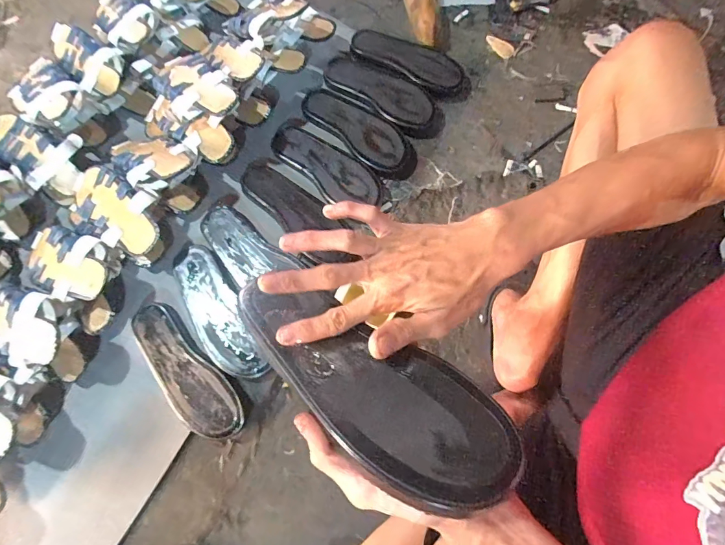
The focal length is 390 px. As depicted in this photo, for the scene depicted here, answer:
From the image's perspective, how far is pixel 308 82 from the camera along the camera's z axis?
2.737ft

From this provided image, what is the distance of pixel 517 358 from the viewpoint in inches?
20.99

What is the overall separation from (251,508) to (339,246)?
1.669ft

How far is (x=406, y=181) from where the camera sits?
0.753 m

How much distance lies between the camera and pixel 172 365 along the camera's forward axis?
2.096ft

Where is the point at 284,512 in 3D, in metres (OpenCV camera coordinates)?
(-0.120, 0.371, 0.605)

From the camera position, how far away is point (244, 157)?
0.755 meters

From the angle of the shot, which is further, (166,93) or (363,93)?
(363,93)

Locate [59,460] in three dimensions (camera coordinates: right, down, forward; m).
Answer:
(-0.489, 0.303, 0.637)

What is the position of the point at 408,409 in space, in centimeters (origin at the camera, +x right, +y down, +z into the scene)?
(3.3, 9.7, 27.5)

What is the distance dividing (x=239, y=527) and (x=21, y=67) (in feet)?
3.653

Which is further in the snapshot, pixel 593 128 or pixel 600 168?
pixel 593 128

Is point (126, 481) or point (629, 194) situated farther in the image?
point (126, 481)

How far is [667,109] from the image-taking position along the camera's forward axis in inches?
17.26

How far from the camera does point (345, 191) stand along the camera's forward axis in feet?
2.381

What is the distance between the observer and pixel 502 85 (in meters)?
0.804

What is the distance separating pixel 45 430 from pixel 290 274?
624 mm

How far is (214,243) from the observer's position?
0.685 m

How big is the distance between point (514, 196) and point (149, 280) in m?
0.683

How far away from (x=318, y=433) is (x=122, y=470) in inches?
21.96

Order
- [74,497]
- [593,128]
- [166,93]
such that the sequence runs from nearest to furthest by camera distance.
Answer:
[593,128] → [74,497] → [166,93]

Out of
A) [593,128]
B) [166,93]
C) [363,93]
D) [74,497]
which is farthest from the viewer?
[363,93]

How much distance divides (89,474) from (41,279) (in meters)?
0.328
